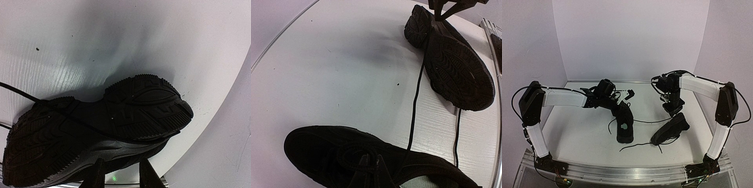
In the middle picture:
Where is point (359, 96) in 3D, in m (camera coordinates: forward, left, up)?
(0.255, 0.026, -0.010)

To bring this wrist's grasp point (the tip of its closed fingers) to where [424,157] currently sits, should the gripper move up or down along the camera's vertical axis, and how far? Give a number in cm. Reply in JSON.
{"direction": "down", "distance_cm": 2.8}

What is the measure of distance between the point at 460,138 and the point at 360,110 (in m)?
0.205

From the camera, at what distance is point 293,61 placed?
301 millimetres

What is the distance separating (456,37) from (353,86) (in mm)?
227

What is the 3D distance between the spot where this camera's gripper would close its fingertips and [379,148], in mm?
64

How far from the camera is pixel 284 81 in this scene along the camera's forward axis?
275 millimetres

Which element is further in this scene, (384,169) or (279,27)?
(279,27)

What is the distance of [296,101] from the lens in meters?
0.252

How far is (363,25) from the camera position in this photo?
35.1cm

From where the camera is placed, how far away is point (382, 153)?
0.143m

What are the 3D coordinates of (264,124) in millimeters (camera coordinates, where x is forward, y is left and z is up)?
(227, 248, -75)

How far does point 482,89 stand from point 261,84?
487mm

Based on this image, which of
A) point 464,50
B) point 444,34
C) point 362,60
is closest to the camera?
point 464,50

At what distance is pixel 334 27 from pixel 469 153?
46.4 centimetres

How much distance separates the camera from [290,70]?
28.9 cm

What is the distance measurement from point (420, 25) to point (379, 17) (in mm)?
167

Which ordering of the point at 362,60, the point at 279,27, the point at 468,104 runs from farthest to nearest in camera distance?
the point at 279,27, the point at 362,60, the point at 468,104

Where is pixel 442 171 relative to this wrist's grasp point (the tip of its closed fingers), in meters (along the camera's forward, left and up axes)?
(0.025, -0.079, -0.039)

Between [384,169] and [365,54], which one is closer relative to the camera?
[384,169]

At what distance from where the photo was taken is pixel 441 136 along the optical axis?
0.217 metres

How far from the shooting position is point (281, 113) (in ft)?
0.787

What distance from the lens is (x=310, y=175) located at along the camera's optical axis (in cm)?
14.2

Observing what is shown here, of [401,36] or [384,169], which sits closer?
[384,169]

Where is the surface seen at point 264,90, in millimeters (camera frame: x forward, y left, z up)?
(266, 278, 2)

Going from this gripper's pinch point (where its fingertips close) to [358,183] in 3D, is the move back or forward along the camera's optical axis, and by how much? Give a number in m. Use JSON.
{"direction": "back", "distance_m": 0.036}

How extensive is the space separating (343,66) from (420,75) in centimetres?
16.9
